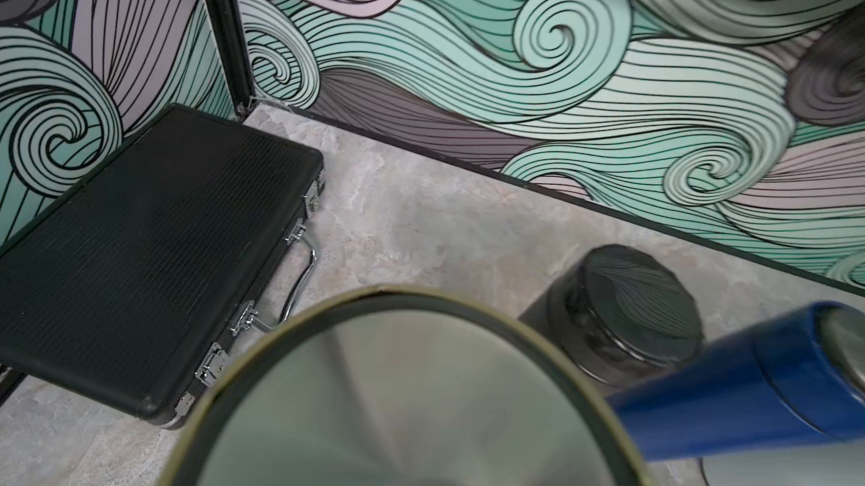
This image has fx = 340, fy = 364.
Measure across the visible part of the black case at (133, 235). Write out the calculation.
True size ≈ 29.6 cm
Edge pixels: (47, 380), (207, 114)
Apparent size = √((207 − 47)² + (380 − 114)²) = 310 px
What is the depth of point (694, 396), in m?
0.226
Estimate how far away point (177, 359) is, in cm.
26.6
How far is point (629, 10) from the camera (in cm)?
37.6
